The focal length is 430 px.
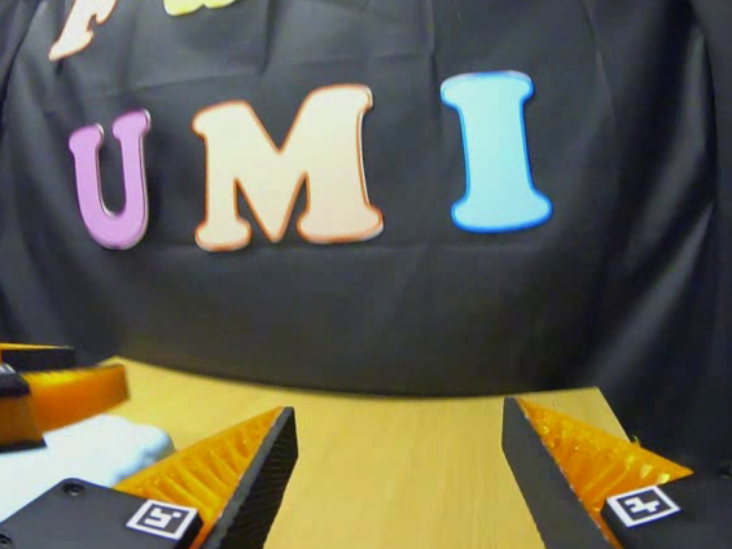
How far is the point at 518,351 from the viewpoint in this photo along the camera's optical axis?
70.2cm

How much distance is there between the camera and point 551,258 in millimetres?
641

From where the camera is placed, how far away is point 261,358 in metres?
0.775

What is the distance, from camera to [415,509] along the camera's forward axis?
452 millimetres

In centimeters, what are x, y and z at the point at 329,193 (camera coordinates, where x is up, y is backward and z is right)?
(15.3, -68.3, -6.2)

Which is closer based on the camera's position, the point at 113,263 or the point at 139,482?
the point at 139,482

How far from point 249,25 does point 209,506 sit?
0.876 meters

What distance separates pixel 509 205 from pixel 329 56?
44.3 cm

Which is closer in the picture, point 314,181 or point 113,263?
point 314,181

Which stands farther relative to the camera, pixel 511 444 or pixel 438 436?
pixel 438 436

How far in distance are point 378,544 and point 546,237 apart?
0.573 meters

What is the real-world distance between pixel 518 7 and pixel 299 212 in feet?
1.977

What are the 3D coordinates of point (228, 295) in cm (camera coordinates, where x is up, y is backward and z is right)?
(-4.9, -74.8, -25.7)

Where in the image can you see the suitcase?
(84, 453)

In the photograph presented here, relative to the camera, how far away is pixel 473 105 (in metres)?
0.627

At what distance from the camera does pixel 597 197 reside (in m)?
0.608

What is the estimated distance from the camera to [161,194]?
2.395 feet

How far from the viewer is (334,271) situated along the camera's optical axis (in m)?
0.711
